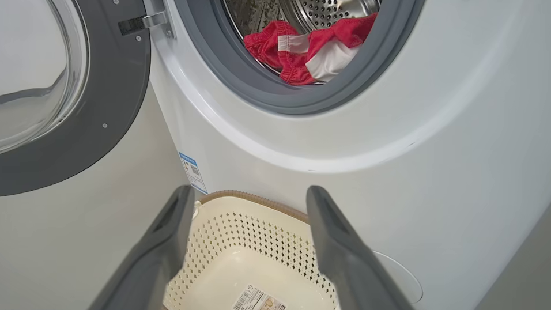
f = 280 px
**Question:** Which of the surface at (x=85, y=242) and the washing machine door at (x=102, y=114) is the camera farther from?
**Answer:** surface at (x=85, y=242)

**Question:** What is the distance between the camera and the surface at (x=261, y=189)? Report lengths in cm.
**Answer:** 47.2

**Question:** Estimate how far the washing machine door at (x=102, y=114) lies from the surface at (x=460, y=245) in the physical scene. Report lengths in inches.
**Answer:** 19.2

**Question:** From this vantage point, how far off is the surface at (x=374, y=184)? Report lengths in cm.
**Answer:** 31.8

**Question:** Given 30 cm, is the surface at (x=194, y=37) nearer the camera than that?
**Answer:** nope

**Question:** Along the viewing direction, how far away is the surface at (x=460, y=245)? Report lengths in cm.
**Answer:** 29.4

